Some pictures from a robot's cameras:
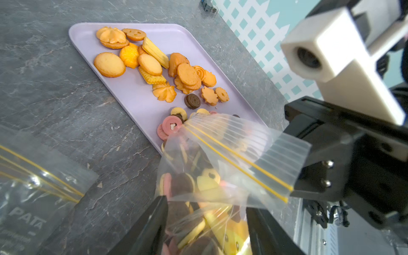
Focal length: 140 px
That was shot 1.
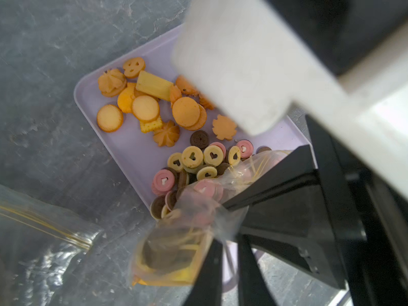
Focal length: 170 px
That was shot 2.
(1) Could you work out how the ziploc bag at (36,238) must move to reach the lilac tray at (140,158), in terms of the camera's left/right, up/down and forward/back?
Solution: 11.8 cm right, 9.8 cm up, 4.1 cm forward.
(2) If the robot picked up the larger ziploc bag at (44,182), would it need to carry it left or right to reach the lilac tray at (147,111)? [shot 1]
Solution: Right.
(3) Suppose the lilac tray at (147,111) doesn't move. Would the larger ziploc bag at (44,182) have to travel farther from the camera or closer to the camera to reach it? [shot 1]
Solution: Farther.
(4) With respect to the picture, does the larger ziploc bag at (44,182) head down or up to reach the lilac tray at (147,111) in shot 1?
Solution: Up.
